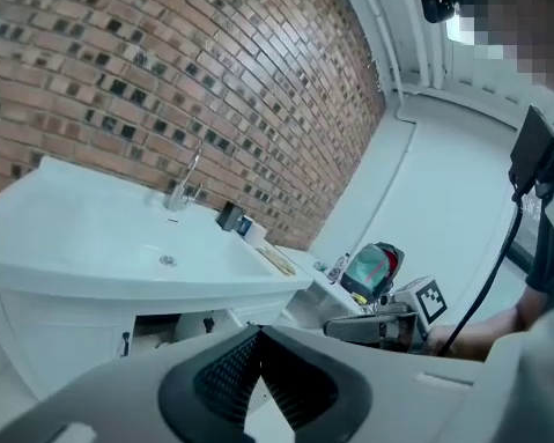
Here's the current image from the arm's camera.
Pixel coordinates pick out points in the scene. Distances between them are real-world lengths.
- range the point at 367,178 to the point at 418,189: 48 cm
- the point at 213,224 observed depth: 78 cm
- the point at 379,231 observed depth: 145 cm
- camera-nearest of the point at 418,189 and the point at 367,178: the point at 418,189
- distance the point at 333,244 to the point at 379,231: 44 cm
